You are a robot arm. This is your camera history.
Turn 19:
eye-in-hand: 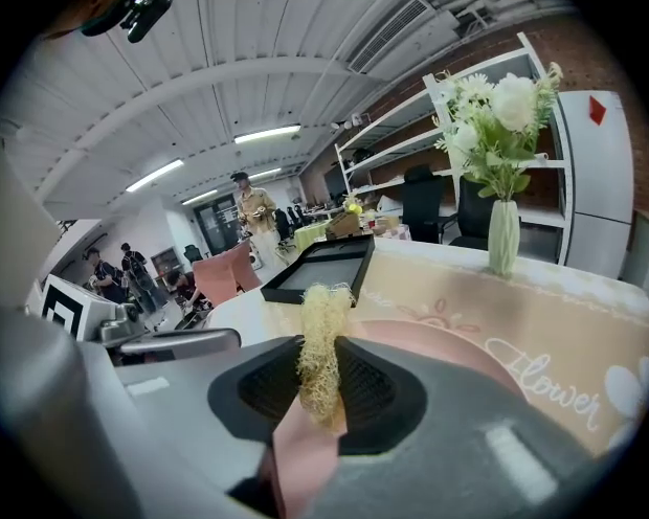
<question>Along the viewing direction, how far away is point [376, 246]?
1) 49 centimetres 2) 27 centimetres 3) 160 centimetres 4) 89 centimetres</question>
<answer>1) 49 centimetres</answer>
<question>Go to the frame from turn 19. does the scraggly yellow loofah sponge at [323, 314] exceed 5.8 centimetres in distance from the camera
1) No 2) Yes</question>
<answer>2) Yes</answer>
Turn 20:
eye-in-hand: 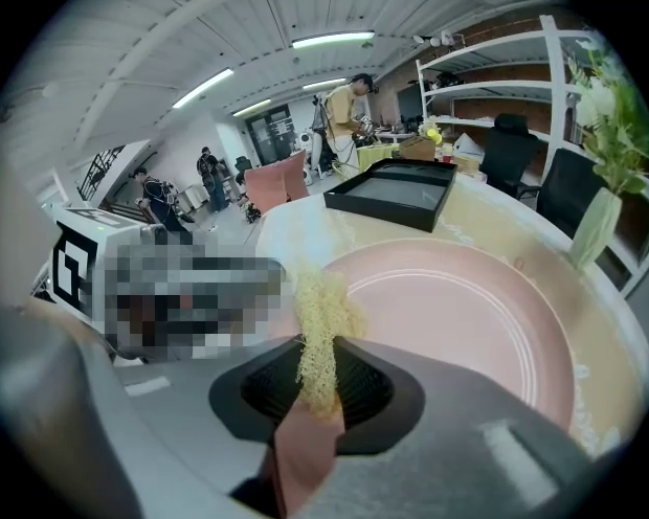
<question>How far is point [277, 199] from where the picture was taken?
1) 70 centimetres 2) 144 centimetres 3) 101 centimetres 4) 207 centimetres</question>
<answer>2) 144 centimetres</answer>
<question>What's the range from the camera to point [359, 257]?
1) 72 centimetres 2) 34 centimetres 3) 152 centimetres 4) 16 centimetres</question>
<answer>4) 16 centimetres</answer>
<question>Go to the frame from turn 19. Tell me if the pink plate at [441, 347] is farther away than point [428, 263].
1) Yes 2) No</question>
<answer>2) No</answer>
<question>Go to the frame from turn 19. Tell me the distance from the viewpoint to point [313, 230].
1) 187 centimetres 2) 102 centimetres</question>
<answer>1) 187 centimetres</answer>
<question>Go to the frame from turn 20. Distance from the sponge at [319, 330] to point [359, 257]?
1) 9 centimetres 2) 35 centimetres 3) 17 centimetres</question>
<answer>1) 9 centimetres</answer>
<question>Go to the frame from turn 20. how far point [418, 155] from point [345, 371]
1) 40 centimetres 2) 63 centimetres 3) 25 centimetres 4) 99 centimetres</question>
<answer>4) 99 centimetres</answer>
